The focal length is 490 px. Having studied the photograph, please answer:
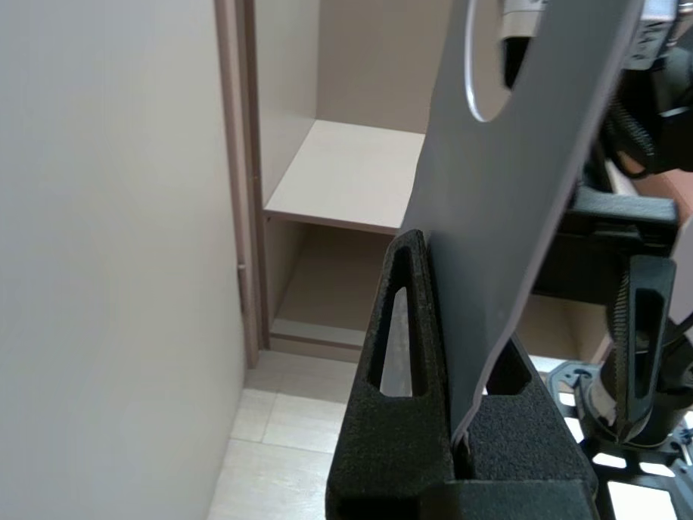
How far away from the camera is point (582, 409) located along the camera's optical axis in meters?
0.51

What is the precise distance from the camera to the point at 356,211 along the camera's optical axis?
1.01 metres

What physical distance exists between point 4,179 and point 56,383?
0.17 m

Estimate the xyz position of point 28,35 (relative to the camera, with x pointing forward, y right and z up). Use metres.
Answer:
(0.354, -0.214, 0.152)

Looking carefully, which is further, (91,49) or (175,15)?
(175,15)

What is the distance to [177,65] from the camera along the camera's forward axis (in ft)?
1.96

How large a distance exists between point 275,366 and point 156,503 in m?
0.58

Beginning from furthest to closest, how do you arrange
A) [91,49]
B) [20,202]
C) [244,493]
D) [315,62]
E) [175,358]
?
[315,62]
[244,493]
[175,358]
[91,49]
[20,202]

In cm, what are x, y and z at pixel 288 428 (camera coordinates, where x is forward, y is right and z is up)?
(112.3, -12.7, -37.7)

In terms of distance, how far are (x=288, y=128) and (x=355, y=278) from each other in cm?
51.1

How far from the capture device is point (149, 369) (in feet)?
1.98

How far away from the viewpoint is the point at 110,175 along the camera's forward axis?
47.5cm

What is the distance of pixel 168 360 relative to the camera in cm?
66.5

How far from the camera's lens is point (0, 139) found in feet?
1.11

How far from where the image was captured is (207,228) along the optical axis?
769 millimetres

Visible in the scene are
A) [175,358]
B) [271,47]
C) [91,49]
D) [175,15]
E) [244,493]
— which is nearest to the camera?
[91,49]

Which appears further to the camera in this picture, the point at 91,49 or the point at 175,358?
the point at 175,358

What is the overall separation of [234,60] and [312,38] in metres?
0.46

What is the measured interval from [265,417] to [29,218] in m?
0.86

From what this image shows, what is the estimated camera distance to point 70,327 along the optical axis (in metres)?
0.43

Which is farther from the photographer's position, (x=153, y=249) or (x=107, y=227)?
(x=153, y=249)

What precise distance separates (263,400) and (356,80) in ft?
2.65

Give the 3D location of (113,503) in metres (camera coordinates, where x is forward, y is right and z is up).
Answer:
(0.533, -0.242, -0.254)
